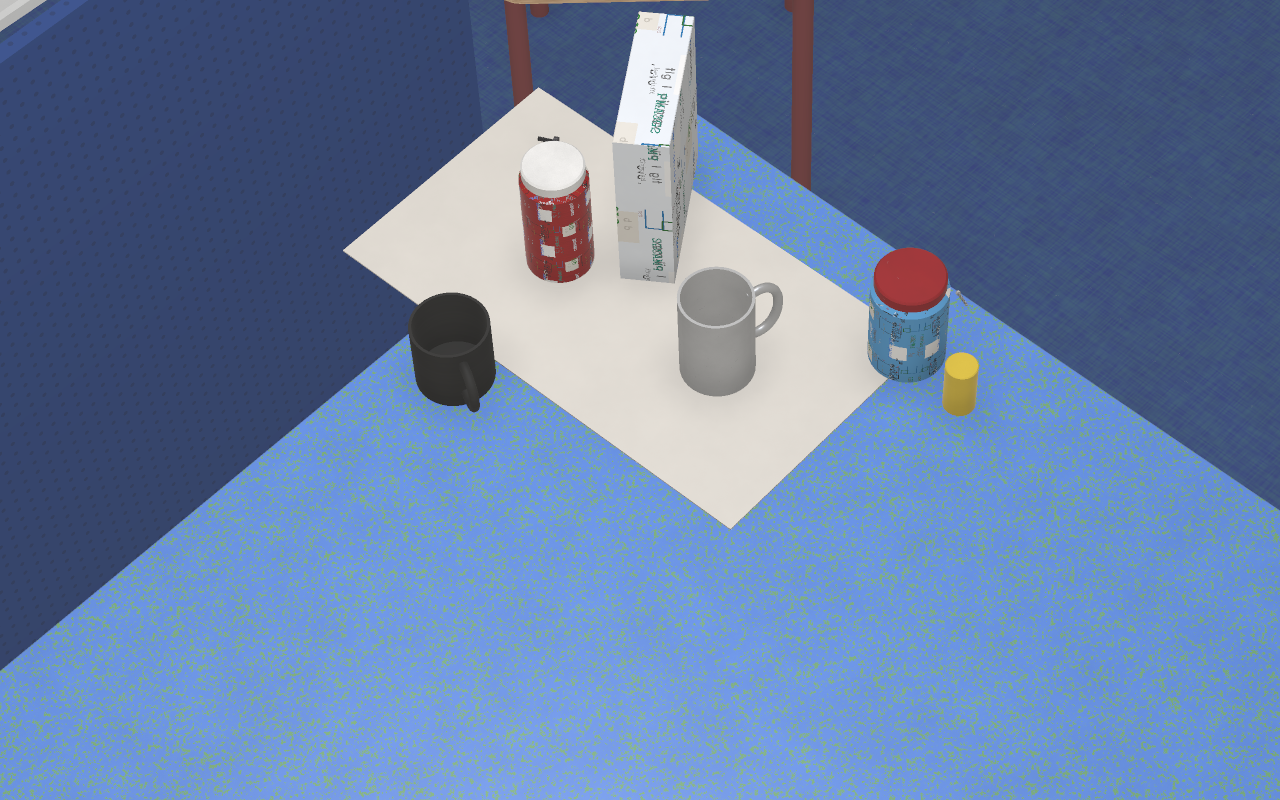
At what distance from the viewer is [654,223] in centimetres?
310.6

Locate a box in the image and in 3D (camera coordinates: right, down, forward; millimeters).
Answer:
[656,147], at (16, -243, 3013)

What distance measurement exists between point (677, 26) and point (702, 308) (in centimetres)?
28.1

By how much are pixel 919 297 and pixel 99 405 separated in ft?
3.205

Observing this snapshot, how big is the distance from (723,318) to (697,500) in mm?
201

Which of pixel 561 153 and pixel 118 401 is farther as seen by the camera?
pixel 118 401

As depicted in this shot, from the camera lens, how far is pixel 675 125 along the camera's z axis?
304.2 centimetres

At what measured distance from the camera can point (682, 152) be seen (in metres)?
3.128

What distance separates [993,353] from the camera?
311.7cm

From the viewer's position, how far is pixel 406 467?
305.8cm

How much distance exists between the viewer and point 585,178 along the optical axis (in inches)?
121.77

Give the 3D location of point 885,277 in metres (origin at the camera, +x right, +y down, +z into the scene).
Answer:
(0.236, -0.118, 3.014)

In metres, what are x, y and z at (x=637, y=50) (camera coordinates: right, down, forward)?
(-0.002, -0.344, 3.085)

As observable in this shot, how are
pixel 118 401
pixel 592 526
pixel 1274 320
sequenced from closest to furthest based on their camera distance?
pixel 592 526
pixel 118 401
pixel 1274 320

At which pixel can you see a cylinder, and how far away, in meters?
[960,384], 3.029 meters

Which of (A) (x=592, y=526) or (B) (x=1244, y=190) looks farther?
(B) (x=1244, y=190)

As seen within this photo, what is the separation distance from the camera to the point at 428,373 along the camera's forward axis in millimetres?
3065

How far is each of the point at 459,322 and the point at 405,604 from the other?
1.026ft

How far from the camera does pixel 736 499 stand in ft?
9.910
